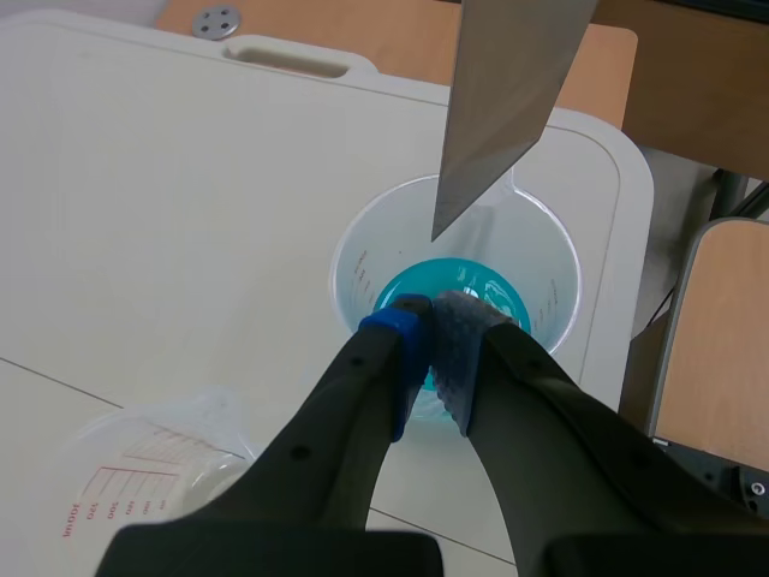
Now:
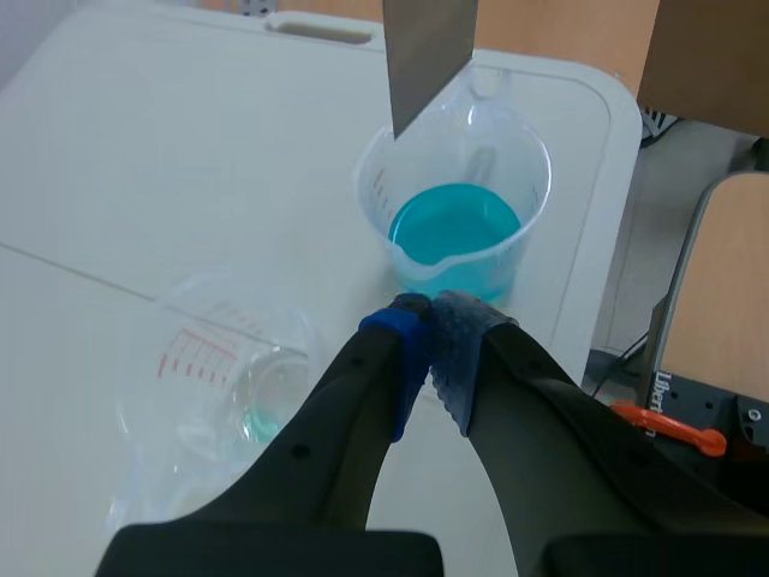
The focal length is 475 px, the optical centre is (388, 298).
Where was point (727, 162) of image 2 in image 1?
[690, 189]
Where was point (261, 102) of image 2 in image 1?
[215, 143]
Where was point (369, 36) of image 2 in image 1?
[346, 69]
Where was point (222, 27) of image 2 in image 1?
[172, 50]
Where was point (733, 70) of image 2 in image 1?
[703, 106]
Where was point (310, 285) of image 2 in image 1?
[272, 374]
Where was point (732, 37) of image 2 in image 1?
[703, 74]
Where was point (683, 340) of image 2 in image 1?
[677, 402]
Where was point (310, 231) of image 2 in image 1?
[273, 305]
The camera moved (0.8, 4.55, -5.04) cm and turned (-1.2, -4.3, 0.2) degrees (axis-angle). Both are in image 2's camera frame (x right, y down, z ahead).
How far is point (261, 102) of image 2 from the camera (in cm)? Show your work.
Match in image 1: (215, 143)
Lens distortion: small
With the camera's turn undone = (215, 143) rotated by (1.2, 4.3, -0.2) degrees = (253, 136)
Parallax in y = 136 - 102 = 34 px
Pixels from centre = 136 - 298 = -162 px
Depth = (focal length * move down - pixels from centre * move ahead) / parallax = (475 * 4.55 - (-162) * (-5.04)) / 34 = (2161.25 - 816.48) / 34 = 1344.77 / 34 = 39.6 cm
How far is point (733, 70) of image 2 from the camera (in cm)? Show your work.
Match in image 1: (703, 106)
Lens distortion: small
With the camera's turn undone = (703, 106) rotated by (1.2, 4.3, -0.2) degrees = (760, 82)
Parallax in x = 760 - 733 = 27 px
Pixels from centre = 760 - 388 = 372 px
Depth = (focal length * move right - pixels from centre * move ahead) / parallax = (475 * 0.8 - 372 * (-5.04)) / 27 = (380 - (-1874.88)) / 27 = 2254.88 / 27 = 83.5 cm
